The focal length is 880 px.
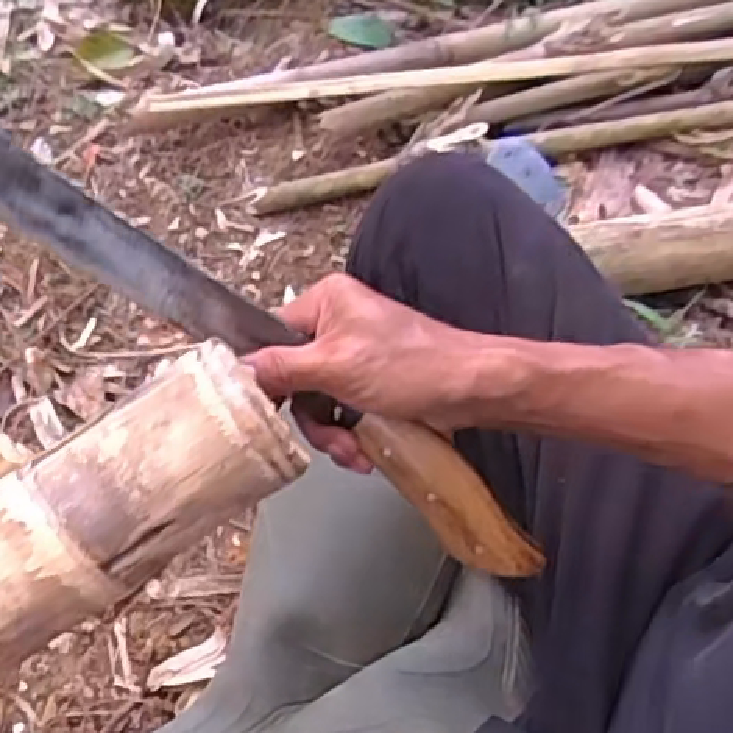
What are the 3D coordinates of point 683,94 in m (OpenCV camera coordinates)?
(0.283, -0.250, 0.961)

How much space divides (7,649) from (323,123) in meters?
0.646

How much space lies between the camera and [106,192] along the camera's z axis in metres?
0.876

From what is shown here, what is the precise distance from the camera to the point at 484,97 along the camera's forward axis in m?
0.915

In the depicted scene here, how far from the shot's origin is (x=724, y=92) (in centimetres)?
97.0

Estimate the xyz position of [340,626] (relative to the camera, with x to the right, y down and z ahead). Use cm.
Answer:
(-2.0, 17.0, 56.4)

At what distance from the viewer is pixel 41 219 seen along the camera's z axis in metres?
0.432

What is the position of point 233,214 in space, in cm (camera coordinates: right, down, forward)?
(-13.8, -14.5, 87.2)

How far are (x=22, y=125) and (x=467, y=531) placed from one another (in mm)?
706

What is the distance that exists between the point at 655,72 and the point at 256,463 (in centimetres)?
70.9

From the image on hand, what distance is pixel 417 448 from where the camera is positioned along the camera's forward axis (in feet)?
1.487

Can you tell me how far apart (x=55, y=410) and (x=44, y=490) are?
39.8 cm

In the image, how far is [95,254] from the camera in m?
0.436

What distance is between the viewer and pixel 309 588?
1.853 ft

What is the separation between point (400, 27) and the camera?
1.031m

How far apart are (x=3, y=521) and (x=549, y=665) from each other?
317mm

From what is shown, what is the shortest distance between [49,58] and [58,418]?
467 mm

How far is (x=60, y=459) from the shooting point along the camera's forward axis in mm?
371
